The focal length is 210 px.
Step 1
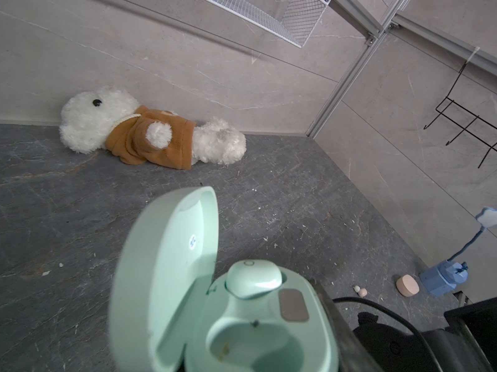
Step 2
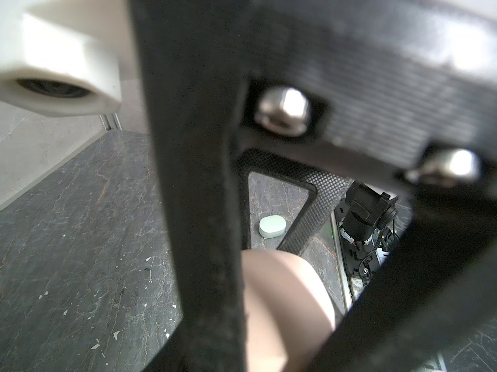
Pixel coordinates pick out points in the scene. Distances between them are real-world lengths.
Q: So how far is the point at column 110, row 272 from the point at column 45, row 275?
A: 4.0 in
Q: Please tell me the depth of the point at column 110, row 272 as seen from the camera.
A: 15.5 in
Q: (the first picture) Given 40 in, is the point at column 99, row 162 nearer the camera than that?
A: yes
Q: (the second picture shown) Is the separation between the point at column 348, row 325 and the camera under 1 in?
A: no
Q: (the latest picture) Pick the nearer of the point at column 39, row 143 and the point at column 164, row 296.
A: the point at column 164, row 296
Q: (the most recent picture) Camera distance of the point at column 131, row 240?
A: 17.3 in
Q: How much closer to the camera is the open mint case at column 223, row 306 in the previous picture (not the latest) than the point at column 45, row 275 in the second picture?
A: 12.4 in
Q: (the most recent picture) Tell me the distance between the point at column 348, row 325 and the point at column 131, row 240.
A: 18.7 in
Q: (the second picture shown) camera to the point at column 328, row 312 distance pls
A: 2.4 in
